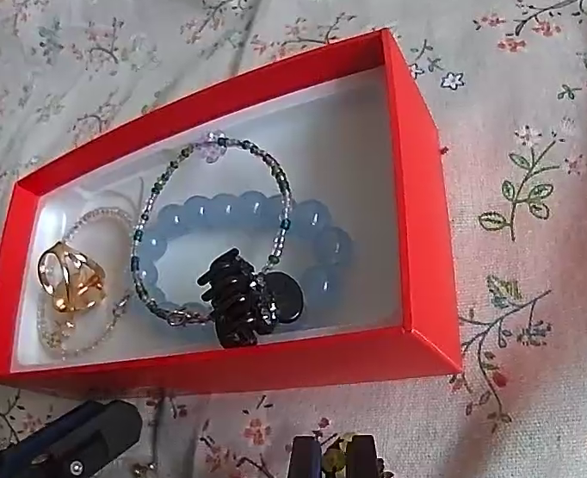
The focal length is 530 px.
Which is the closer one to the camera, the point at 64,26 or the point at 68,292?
the point at 68,292

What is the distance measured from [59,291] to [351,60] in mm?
138

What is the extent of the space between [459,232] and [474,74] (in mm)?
70

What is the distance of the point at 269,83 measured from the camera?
17.1 centimetres

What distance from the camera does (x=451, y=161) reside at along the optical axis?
189 millimetres

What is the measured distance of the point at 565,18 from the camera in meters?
0.192

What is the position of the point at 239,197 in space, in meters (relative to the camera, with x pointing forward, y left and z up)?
(0.168, 0.017, 0.013)

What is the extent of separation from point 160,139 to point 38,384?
108mm

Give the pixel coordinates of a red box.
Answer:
[214, 379]

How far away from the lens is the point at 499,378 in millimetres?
147

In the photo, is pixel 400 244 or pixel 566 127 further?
pixel 566 127

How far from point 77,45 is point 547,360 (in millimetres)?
424

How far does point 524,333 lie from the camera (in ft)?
0.493

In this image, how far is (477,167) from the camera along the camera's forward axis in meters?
0.184

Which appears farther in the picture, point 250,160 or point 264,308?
point 250,160

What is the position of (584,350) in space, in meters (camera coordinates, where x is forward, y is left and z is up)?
(0.135, -0.085, -0.030)

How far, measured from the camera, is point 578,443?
0.406ft

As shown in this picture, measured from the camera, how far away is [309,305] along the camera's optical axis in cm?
14.1
